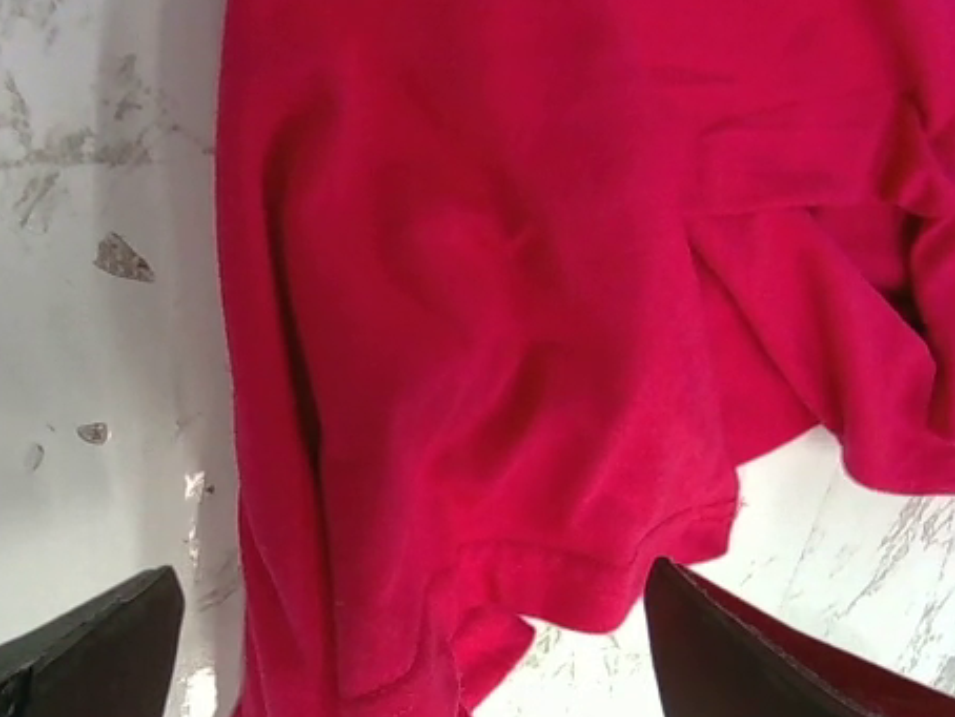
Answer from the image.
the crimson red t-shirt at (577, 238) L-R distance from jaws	3.2 centimeters to the right
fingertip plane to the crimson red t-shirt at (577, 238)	5.6 centimeters
